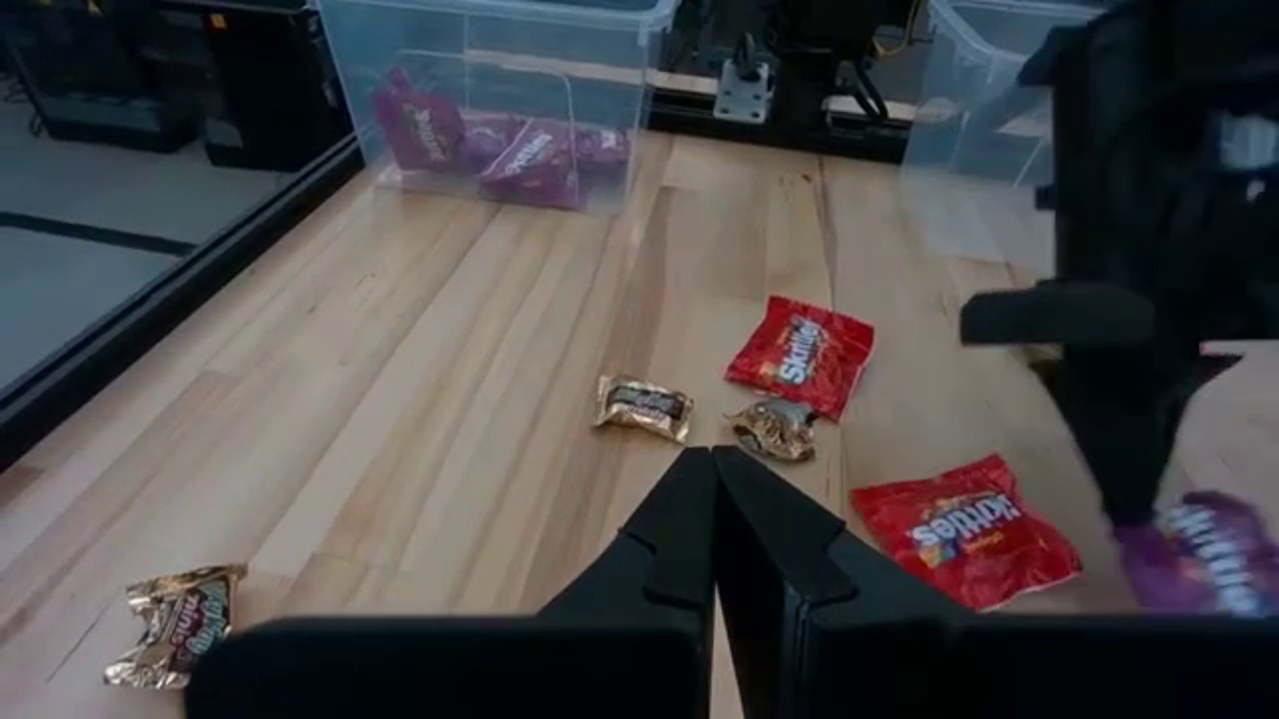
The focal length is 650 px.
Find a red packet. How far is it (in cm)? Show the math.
Pixel: (802, 360)
Opposite edges: (754, 334), (858, 374)
Apparent size = √((858 - 754)² + (374 - 334)²) = 111 px
Actual size ≈ 6.6 cm
Distance = focal length × actual size / apparent size = 650 × 6.6 / 111 = 38.6 cm
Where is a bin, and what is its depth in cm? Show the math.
Pixel: (494, 86)
Opposite edges: (348, 105), (648, 105)
Apparent size = 648 - 348 = 300 px
Actual size ≈ 22.4 cm
Distance = focal length × actual size / apparent size = 650 × 22.4 / 300 = 48.5 cm
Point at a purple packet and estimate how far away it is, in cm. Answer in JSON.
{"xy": [420, 118], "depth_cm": 47.9}
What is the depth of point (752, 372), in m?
0.37
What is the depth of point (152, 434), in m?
0.32
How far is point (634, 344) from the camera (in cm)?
39.3
